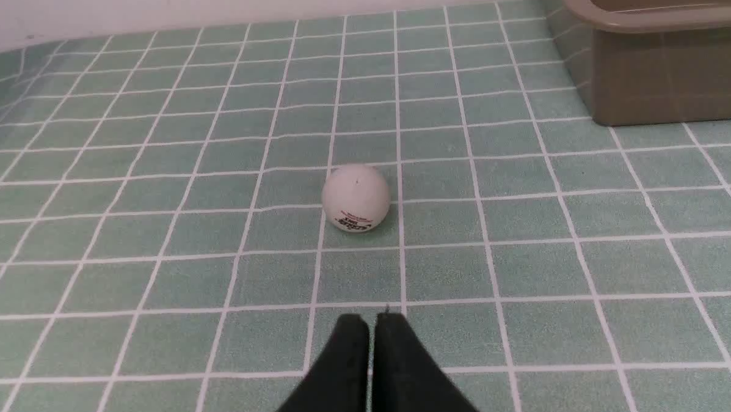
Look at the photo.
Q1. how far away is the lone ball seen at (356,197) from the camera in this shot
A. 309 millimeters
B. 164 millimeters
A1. A. 309 millimeters

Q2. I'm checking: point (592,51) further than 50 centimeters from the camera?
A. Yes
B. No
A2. B. No

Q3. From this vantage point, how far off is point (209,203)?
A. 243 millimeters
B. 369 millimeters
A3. B. 369 millimeters

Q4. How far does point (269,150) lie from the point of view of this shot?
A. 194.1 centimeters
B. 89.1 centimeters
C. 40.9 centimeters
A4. C. 40.9 centimeters

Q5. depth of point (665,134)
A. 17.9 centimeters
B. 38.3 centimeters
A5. B. 38.3 centimeters

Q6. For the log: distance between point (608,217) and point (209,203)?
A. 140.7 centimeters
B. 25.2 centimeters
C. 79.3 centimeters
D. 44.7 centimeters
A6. B. 25.2 centimeters

